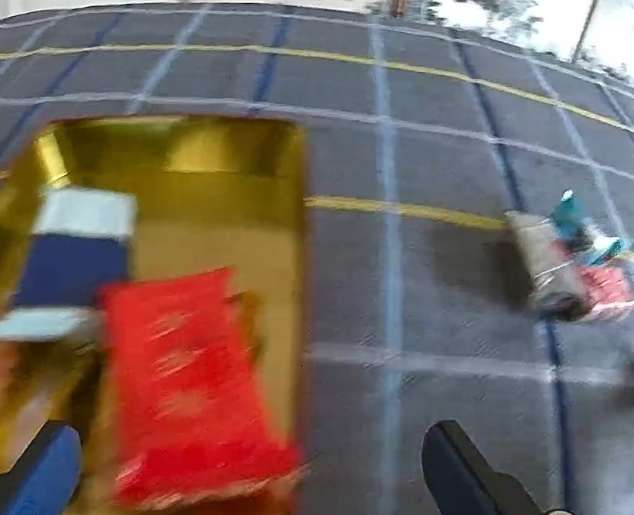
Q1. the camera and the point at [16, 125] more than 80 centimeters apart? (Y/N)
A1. N.

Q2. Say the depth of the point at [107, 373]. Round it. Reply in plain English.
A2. Estimated at 20 centimeters.

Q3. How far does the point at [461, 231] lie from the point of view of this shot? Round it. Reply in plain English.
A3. Maybe 31 centimeters.

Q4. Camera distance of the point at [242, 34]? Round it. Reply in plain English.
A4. The camera is 47 centimeters from the point at [242, 34].

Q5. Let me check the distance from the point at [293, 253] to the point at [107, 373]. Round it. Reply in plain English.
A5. About 13 centimeters, straight-line.

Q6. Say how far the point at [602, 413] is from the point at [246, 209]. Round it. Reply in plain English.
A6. roughly 25 centimeters

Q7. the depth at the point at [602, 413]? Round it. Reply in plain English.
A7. Its depth is about 23 centimeters.

